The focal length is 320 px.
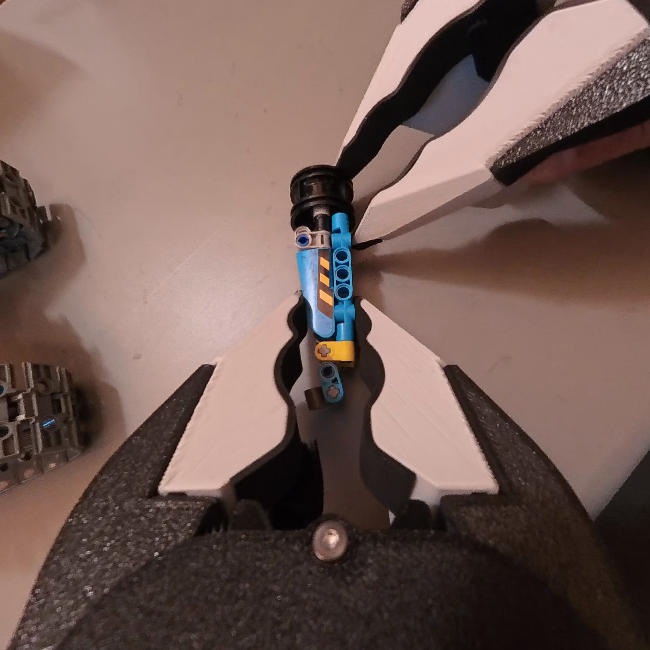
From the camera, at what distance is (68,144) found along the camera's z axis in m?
0.213

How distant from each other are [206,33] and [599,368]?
303 mm

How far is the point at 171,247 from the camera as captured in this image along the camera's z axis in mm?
181

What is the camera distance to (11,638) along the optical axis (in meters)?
0.138

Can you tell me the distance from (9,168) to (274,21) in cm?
18.1

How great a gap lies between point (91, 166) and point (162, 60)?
0.088m

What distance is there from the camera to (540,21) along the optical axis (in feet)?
0.289

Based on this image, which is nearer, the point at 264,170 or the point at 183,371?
the point at 183,371

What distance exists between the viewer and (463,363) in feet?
0.465

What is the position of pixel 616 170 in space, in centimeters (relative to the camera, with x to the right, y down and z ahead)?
(14.3, -7.5, 15.5)

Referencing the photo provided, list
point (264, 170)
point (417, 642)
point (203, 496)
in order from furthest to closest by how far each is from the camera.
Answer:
point (264, 170) > point (203, 496) > point (417, 642)

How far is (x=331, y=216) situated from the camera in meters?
0.143

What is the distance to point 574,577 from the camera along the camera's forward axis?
4.9 cm

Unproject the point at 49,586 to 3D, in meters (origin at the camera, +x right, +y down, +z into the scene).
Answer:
(-0.042, 0.040, 0.050)

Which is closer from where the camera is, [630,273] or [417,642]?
[417,642]

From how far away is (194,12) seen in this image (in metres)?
0.231

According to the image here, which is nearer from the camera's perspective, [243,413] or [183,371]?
[243,413]

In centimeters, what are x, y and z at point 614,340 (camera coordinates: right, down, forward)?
(12.5, 0.7, 13.5)

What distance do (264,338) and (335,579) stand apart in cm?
7.1

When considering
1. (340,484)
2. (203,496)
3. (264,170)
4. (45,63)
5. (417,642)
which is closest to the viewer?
(417,642)

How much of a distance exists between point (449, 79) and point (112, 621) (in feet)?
0.584

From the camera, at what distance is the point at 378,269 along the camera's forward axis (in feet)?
0.525

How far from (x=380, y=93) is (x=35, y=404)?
0.594 feet
